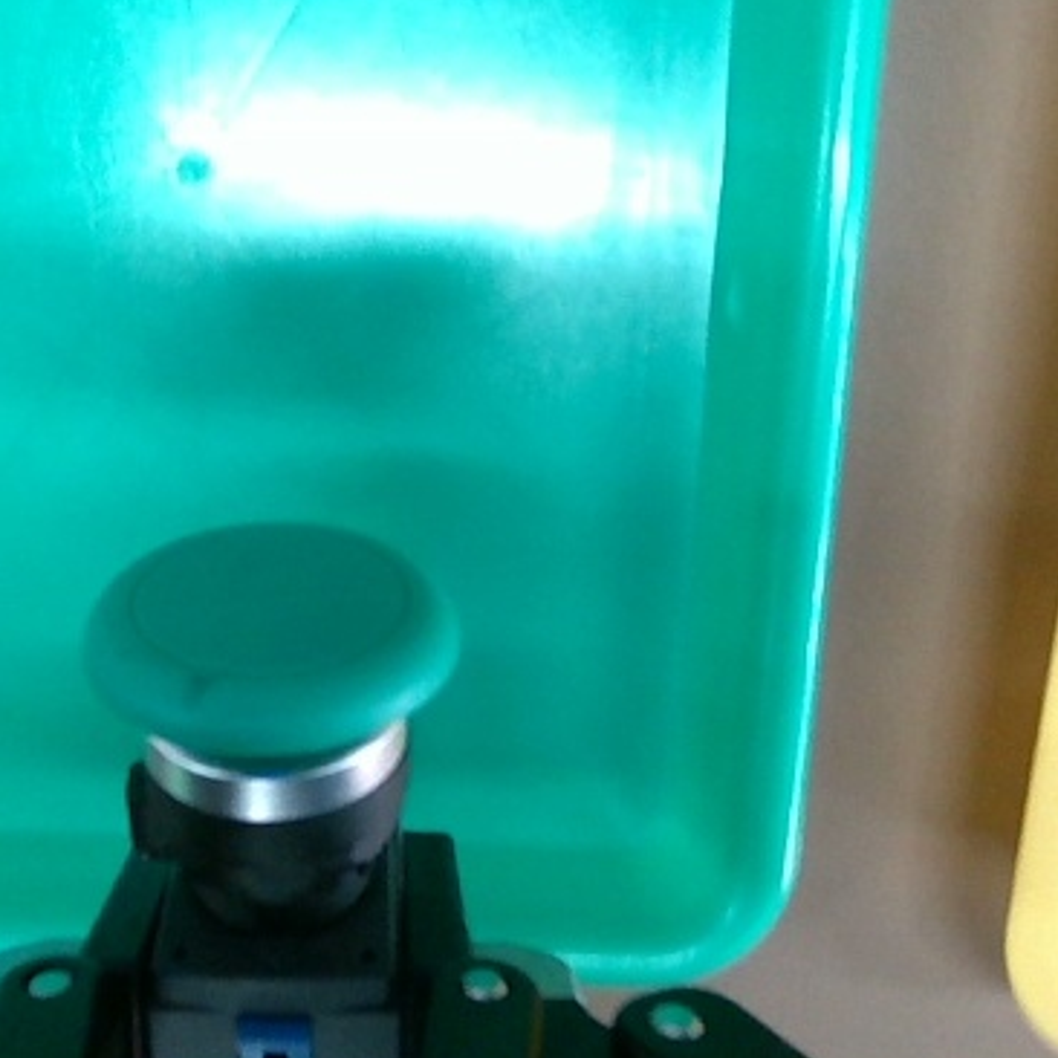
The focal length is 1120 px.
1. How wide is the green-capped button located at (255, 643), for grasping purposes?
approximately 3.9 centimeters
